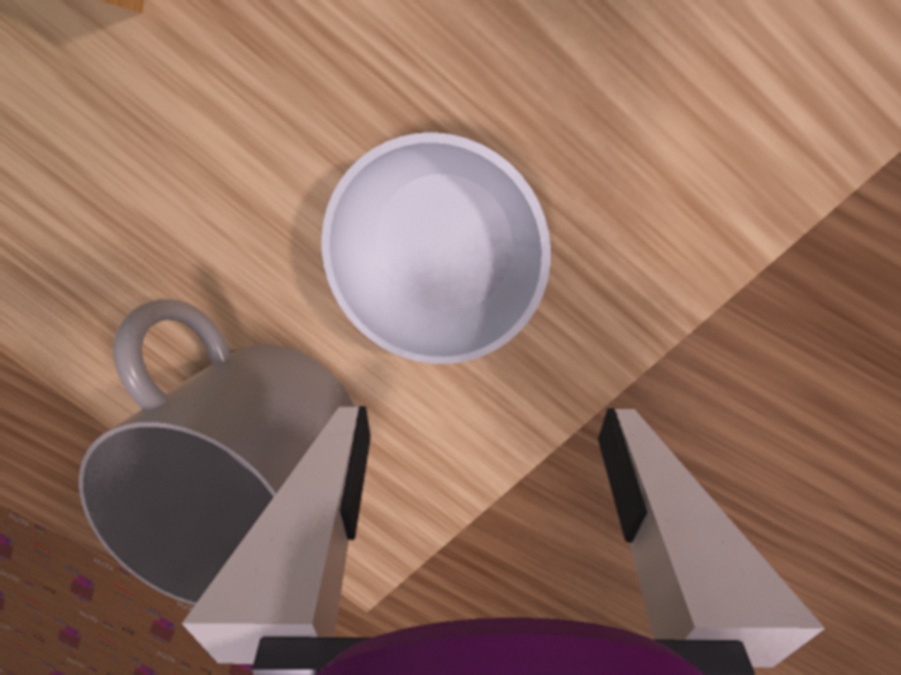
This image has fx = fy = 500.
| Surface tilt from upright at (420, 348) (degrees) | 12 |
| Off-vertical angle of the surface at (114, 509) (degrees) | 1 |
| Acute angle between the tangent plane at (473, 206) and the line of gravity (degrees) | 90 |
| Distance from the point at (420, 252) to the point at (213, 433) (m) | 0.114 |
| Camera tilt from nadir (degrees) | 24 |
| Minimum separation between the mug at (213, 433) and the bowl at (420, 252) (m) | 0.047 |
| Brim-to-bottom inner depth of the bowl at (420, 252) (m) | 0.024 |
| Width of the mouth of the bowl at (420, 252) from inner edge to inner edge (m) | 0.087 |
